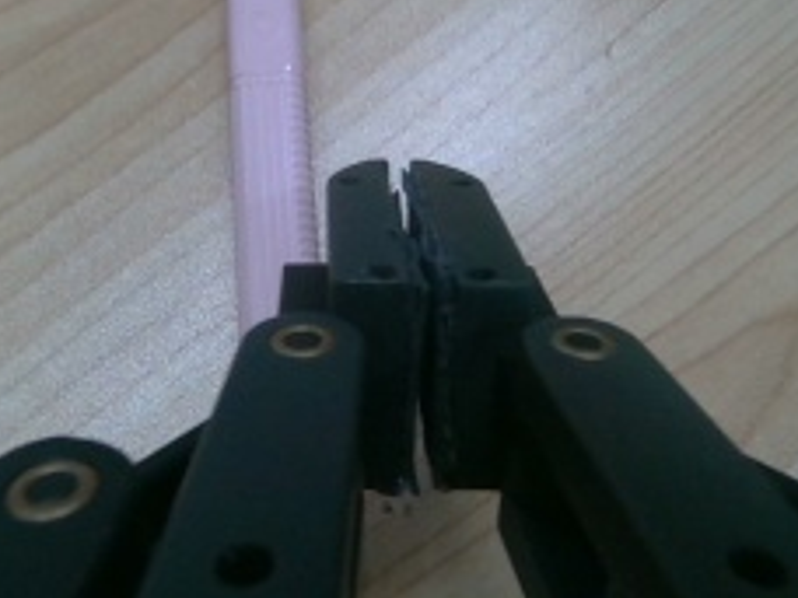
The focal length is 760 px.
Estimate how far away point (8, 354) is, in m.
0.116
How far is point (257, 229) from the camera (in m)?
0.124
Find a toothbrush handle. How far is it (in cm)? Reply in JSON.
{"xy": [264, 43], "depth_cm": 13.5}
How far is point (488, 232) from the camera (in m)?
0.092
